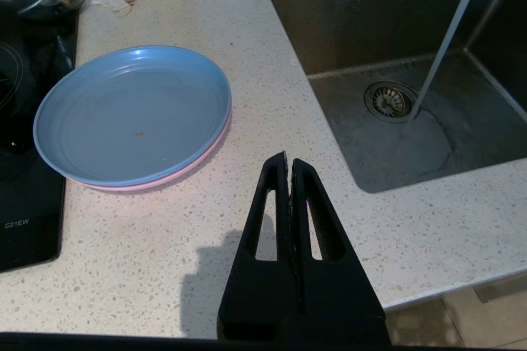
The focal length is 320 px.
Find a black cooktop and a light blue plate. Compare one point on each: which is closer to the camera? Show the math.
Black cooktop: at (8, 55), depth: about 39.9 cm
Light blue plate: at (131, 117), depth: about 33.5 cm
Compare the depths: 33.5 < 39.9
Closer: light blue plate
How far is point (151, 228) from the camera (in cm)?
28.7
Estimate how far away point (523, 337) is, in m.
0.828
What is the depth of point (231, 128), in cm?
34.5
